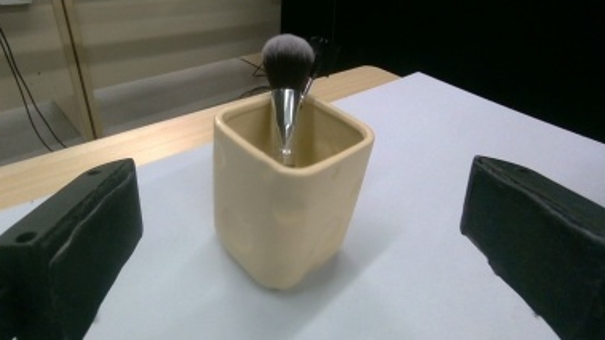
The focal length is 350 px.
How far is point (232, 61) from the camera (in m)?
1.893
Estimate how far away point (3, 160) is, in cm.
125.5
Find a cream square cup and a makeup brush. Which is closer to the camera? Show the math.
Cream square cup: pixel (289, 197), depth: about 18.2 cm
Makeup brush: pixel (288, 77), depth: about 22.6 cm
Depths: 18.2 < 22.6
Answer: cream square cup
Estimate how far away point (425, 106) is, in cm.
50.1
